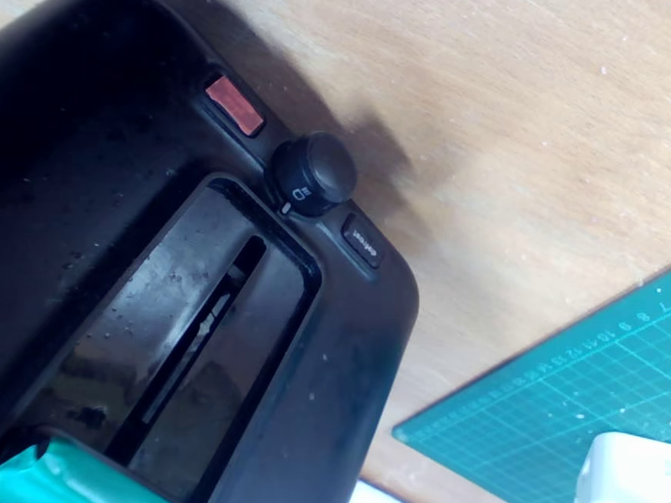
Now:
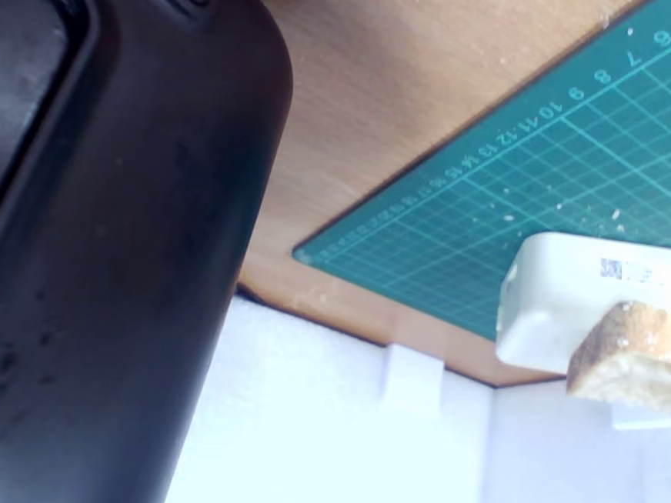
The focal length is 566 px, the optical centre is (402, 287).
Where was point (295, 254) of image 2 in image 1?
[394, 432]
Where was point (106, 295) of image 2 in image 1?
[307, 439]
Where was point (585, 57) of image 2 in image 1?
[628, 302]
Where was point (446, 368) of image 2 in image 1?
out of view
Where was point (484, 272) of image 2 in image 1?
[560, 464]
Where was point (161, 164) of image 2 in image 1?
[343, 361]
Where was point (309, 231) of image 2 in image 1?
[409, 413]
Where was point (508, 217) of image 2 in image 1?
[579, 415]
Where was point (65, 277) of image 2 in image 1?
[290, 425]
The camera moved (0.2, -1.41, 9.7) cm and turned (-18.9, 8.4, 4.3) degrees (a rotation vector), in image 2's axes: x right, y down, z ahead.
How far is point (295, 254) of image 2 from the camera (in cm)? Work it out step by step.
In image 1: (394, 432)
Lens distortion: small
With the camera's turn undone = (394, 432) rotated by (18.9, -8.4, -4.3) degrees = (315, 246)
Parallax in x = 315 − 295 = 20 px
Pixels from centre = 315 − 402 = -87 px
Depth = (focal length × move right − pixels from centre × move ahead) ÷ parallax = (566 × 0.2 − (-87) × 9.7) ÷ 20 = (113.2 − (-843.9)) ÷ 20 = 957.1 ÷ 20 = 47.9 cm
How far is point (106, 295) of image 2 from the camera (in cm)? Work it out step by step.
In image 1: (307, 439)
Lens distortion: small
With the camera's turn undone = (307, 439) rotated by (18.9, -8.4, -4.3) degrees = (228, 260)
Parallax in x = 228 − 106 = 122 px
Pixels from centre = 228 − 402 = -174 px
Depth = (focal length × move right − pixels from centre × move ahead) ÷ parallax = (566 × 0.2 − (-174) × 9.7) ÷ 122 = (113.2 − (-1687.8)) ÷ 122 = 1801 ÷ 122 = 14.8 cm
